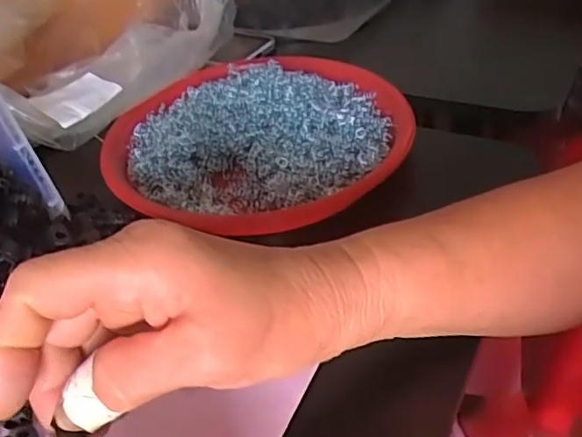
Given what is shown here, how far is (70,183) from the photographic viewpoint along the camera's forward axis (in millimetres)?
516

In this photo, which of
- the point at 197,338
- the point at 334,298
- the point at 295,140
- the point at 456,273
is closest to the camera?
the point at 197,338

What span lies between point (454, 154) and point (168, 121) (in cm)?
22.9

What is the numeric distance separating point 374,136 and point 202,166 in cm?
13.5

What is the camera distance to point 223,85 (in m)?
0.47

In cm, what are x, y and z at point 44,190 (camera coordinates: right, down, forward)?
(-16.6, -1.9, 39.5)

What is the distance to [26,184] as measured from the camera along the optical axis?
0.39m

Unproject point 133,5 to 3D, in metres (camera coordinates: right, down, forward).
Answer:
(-0.165, -0.224, 0.618)

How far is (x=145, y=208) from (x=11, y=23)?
0.23 meters

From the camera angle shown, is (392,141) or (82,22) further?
(82,22)

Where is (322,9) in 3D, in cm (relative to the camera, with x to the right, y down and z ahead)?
(3.5, -23.2, 65.2)

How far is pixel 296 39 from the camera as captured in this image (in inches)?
24.45

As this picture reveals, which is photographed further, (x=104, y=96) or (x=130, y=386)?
(x=104, y=96)

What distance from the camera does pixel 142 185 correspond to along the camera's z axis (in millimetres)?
440

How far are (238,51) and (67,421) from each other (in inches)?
20.00

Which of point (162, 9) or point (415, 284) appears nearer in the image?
point (415, 284)

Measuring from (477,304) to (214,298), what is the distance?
12.9cm

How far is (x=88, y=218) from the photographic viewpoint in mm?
403

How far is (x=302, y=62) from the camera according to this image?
529 millimetres

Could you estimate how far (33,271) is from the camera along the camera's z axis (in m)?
0.20

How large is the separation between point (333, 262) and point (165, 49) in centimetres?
36.5

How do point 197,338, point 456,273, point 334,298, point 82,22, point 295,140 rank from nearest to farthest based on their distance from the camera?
point 197,338
point 334,298
point 456,273
point 295,140
point 82,22

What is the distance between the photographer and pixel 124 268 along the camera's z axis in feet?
0.64
